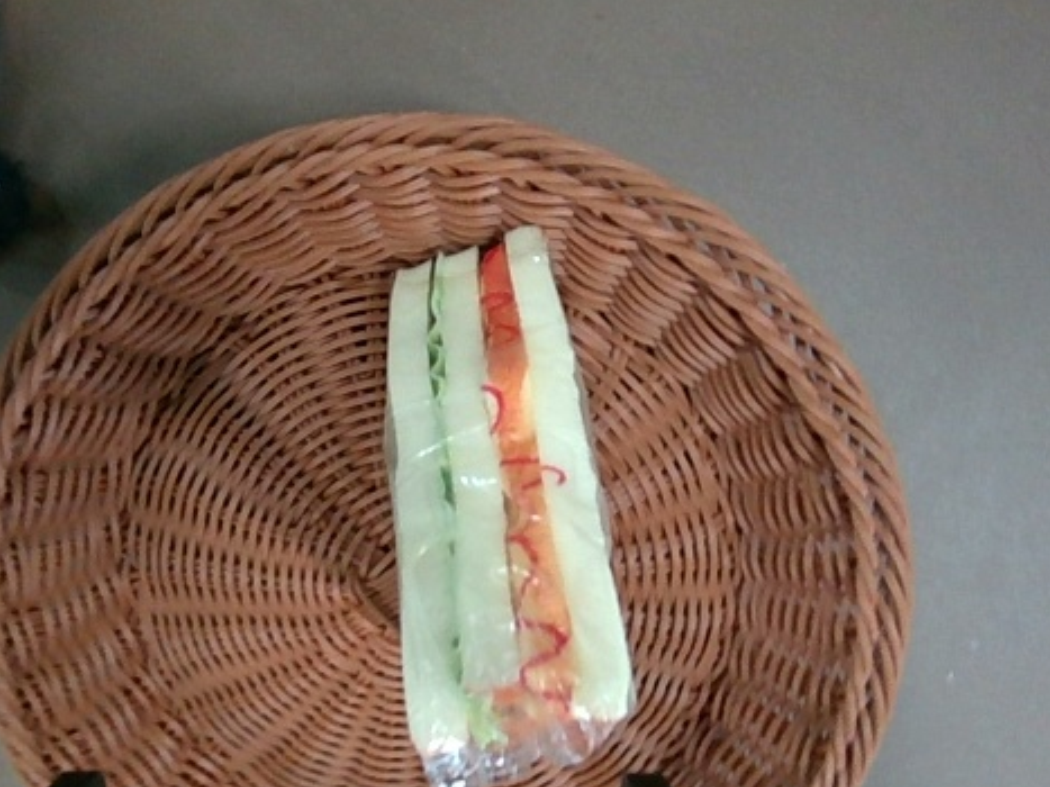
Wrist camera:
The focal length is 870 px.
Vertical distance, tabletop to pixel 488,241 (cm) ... 3
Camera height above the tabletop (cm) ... 30
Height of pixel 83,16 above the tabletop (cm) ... 0
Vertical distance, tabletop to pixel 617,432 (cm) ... 2
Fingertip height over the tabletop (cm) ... 16
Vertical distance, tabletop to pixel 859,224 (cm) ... 0
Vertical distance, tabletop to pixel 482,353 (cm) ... 6
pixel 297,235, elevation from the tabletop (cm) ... 3
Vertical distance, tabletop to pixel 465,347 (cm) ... 6
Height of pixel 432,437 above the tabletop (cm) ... 8
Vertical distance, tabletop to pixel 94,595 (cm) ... 2
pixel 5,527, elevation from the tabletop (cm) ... 5
